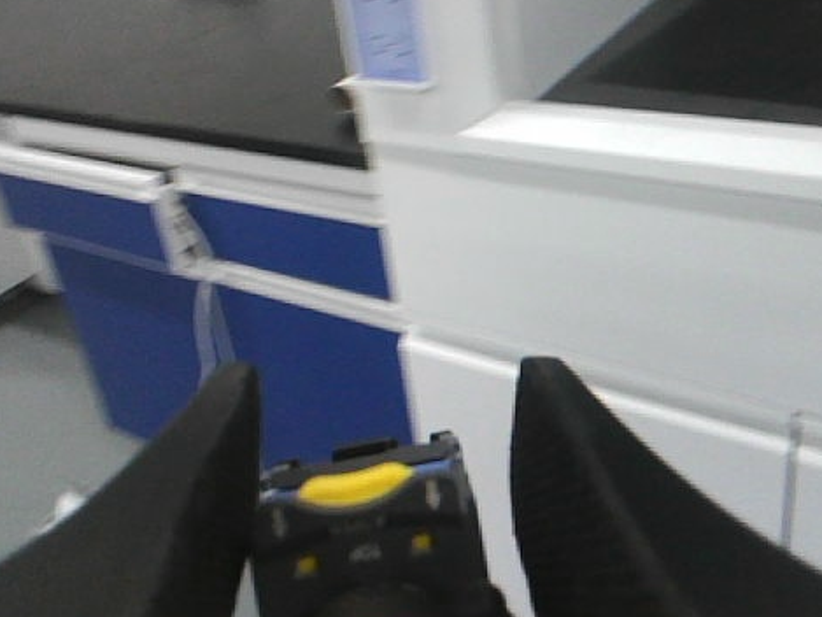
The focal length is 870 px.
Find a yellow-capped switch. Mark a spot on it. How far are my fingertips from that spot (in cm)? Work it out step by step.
Where the fingertips would meet: at (391, 419), depth ≈ 12.0 cm
Yellow-capped switch: at (360, 486), depth ≈ 11.2 cm
Forward = object depth − fingertip depth = 11.2 − 12.0 = -0.8 cm
Right of the fingertips ≈ -0.4 cm
Down from the fingertips ≈ 0.7 cm
Distance = √(forward² + right² + down²) = √((-0.8)² + (-0.4)² + 0.7²) = 1.1 cm
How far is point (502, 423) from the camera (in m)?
0.86
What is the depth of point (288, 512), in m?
0.11
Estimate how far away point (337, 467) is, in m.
0.12
